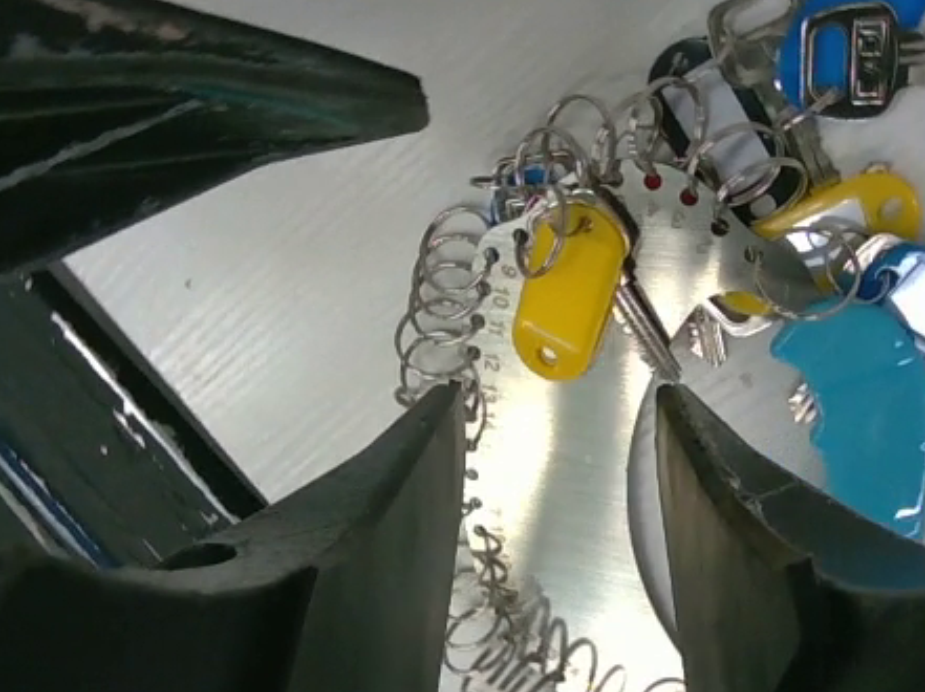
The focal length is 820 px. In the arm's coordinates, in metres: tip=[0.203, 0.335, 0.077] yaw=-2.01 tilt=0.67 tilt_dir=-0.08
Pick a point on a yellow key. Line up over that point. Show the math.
Yellow key: pixel (875, 200)
Where the gripper would land: (625, 314)
Offset right in the image ~ 0.056 m
Offset up in the image ~ 0.031 m
Image right, in the arm's axes = (cos(yaw), sin(yaw)) = (cos(-2.01), sin(-2.01)) = (-0.425, -0.905)
Image up, in the arm's axes = (-sin(yaw), cos(yaw)) = (0.905, -0.425)
Move = offset right * image right + offset up * image up = 0.056 * (-0.425, -0.905) + 0.031 * (0.905, -0.425) = (0.004, -0.064) m
New position = tip + move = (0.203, 0.335) + (0.004, -0.064) = (0.207, 0.271) m
Distance to move = sqrt(0.004**2 + (-0.064)**2) = 0.064 m
Lined up before moving (within 0.02 m)? 0.064 >= 0.02, so no
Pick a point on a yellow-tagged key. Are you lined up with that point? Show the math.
Yellow-tagged key: pixel (563, 313)
Where the gripper would land: (625, 314)
Offset right in the image ~ -0.012 m
Offset up in the image ~ 0.003 m
Image right, in the arm's axes = (cos(yaw), sin(yaw)) = (cos(-2.01), sin(-2.01)) = (-0.425, -0.905)
Image up, in the arm's axes = (-sin(yaw), cos(yaw)) = (0.905, -0.425)
Move = offset right * image right + offset up * image up = -0.012 * (-0.425, -0.905) + 0.003 * (0.905, -0.425) = (0.008, 0.010) m
New position = tip + move = (0.203, 0.335) + (0.008, 0.010) = (0.211, 0.345) m
Distance to move = sqrt(0.008**2 + 0.010**2) = 0.013 m
Lined up (within 0.02 m)? 0.013 < 0.02, so yes
